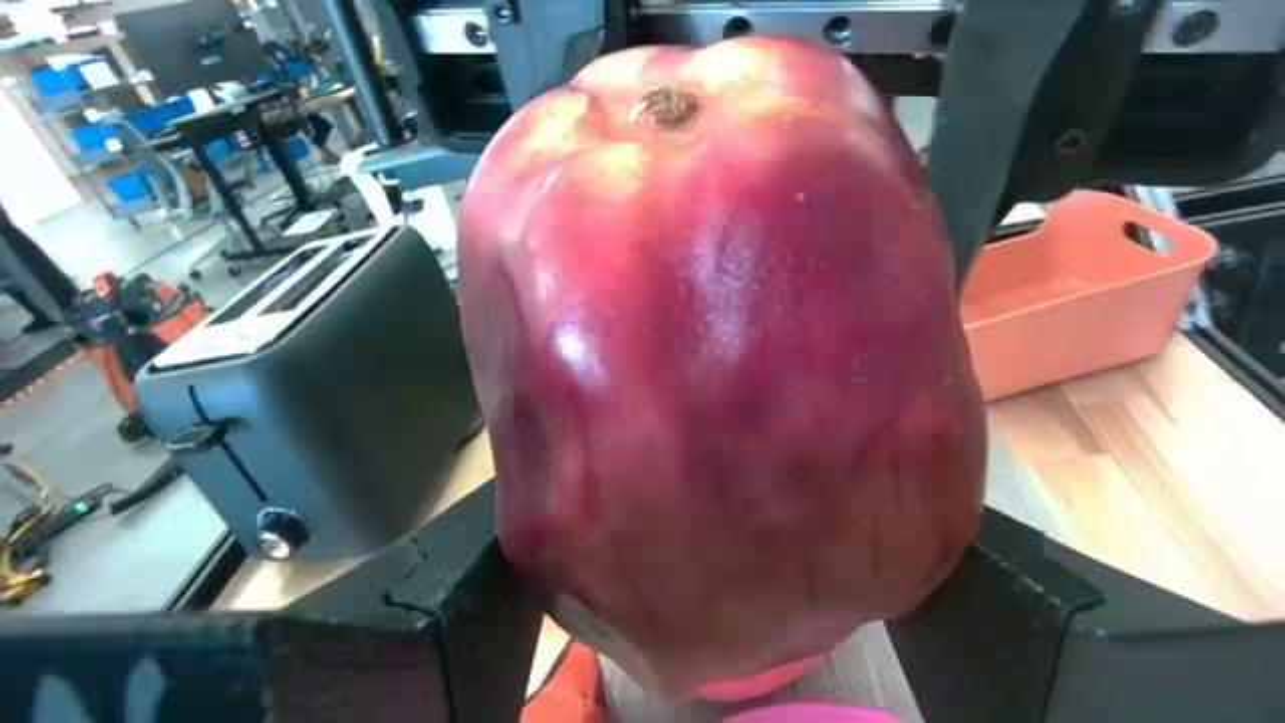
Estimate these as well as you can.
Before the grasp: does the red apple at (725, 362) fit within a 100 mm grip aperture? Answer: Yep
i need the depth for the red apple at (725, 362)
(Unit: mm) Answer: The red apple at (725, 362) sits about 60 mm away.
